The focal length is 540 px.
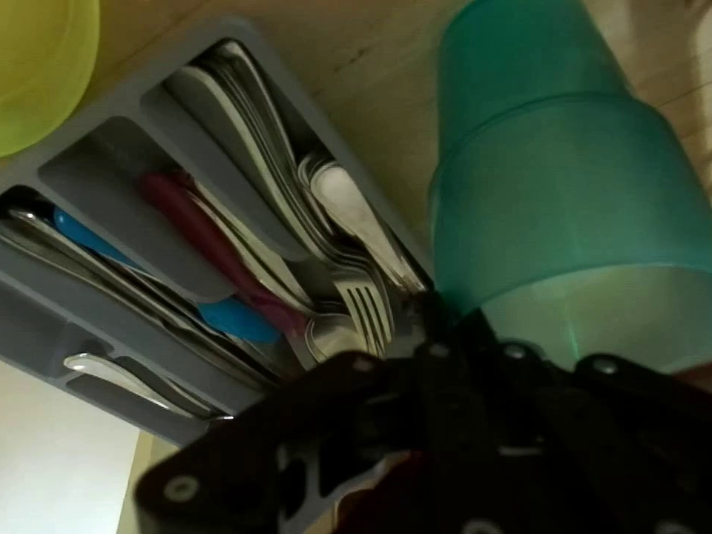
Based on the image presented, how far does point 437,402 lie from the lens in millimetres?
100

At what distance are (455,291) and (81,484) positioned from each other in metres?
1.709

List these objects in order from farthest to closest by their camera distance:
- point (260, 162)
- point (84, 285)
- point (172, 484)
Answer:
point (84, 285) → point (260, 162) → point (172, 484)

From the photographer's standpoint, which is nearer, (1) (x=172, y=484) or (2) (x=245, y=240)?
(1) (x=172, y=484)

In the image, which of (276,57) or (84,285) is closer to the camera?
(276,57)

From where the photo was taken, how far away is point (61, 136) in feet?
0.720

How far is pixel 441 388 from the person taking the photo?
10.5 centimetres

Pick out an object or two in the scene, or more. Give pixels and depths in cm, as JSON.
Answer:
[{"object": "maroon handle", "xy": [191, 225], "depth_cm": 28.8}, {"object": "cutlery rack", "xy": [32, 292], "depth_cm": 28.5}, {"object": "blue handle", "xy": [239, 320], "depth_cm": 34.3}]

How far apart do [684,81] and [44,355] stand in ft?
1.288

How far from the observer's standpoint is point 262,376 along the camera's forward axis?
41.0cm

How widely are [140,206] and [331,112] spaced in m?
0.109

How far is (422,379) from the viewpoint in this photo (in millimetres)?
114

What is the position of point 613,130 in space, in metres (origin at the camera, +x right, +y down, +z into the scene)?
(0.070, -0.037, 0.149)

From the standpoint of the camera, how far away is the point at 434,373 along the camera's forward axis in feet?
0.381

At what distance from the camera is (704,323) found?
0.159 metres

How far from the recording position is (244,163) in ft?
0.839

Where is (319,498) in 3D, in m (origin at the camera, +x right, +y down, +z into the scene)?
(-0.007, 0.046, 0.107)

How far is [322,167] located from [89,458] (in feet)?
5.349
